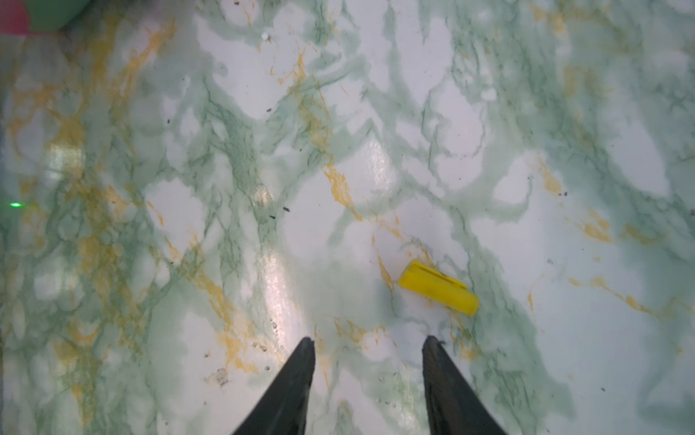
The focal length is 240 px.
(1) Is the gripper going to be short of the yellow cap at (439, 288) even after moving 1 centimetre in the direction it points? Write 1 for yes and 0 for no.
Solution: 1
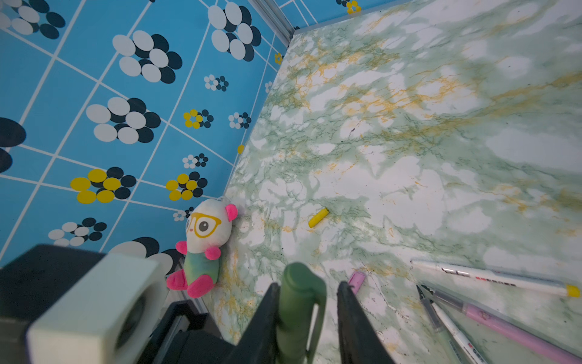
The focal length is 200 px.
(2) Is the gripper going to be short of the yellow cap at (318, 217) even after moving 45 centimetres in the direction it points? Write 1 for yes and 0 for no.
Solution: 0
